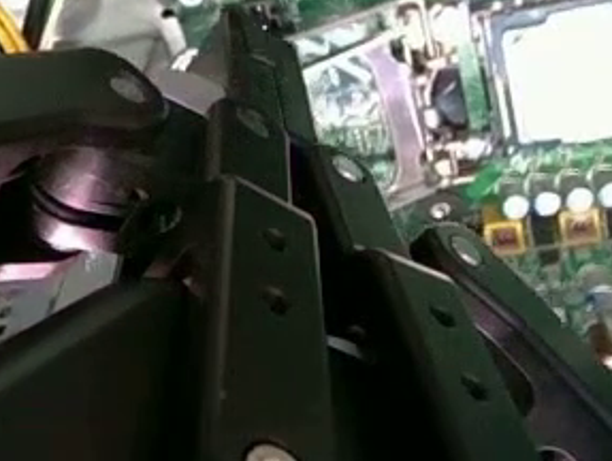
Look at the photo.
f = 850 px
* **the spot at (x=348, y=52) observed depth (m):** 0.199
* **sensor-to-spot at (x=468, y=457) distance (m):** 0.082
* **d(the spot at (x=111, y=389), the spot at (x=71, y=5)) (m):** 0.152
